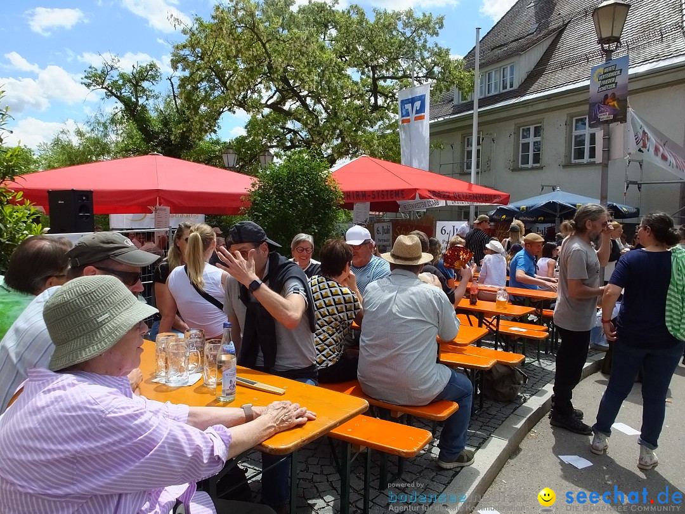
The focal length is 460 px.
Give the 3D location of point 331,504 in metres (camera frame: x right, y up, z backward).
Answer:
(-0.07, -1.66, -3.11)

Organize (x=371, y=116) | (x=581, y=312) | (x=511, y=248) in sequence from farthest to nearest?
(x=371, y=116), (x=511, y=248), (x=581, y=312)

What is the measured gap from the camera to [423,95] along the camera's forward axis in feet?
33.8

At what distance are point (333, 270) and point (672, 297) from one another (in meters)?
2.63

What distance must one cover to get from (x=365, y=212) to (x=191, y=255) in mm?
5170

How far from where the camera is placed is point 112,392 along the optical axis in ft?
4.91

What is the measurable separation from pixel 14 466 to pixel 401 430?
216cm

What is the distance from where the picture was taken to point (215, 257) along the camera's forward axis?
597cm

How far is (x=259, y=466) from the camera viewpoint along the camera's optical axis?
11.8 feet

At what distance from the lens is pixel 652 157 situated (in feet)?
37.0

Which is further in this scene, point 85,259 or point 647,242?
point 647,242

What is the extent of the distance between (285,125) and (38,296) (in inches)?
618

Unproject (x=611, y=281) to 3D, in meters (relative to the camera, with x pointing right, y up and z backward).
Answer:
(2.20, -0.20, -3.79)

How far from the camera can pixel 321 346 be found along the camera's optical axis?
12.1ft

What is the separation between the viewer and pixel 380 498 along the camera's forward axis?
3158 mm

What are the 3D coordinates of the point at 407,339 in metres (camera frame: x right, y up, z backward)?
(0.44, -0.56, -3.17)

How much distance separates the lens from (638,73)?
14.4 metres

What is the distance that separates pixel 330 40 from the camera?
19.0 metres

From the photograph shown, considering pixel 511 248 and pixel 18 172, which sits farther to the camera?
pixel 511 248

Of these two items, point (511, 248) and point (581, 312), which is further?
point (511, 248)

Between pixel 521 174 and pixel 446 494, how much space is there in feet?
59.2

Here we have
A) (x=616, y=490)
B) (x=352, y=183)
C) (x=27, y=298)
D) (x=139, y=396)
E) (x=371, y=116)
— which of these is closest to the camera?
(x=139, y=396)

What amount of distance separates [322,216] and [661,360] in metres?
4.28
